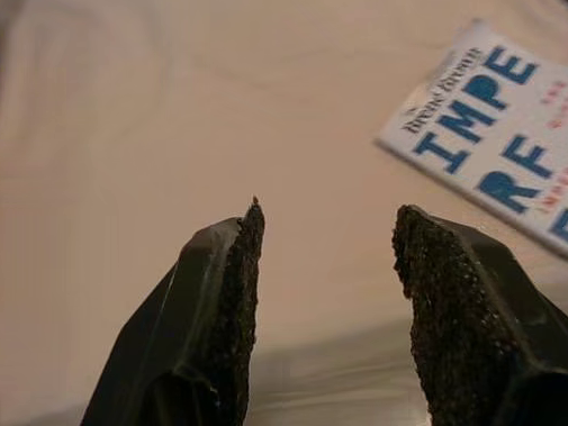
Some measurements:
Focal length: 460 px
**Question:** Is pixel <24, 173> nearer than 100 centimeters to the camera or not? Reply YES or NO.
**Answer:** YES

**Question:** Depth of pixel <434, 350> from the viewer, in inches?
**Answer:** 3.3 inches

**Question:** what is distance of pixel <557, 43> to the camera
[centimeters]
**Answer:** 44.1 centimeters

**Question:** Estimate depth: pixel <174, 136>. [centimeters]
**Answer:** 45.7 centimeters

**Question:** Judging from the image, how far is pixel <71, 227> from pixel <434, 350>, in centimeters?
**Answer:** 41.1 centimeters

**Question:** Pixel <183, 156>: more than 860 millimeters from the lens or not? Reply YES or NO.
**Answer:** NO

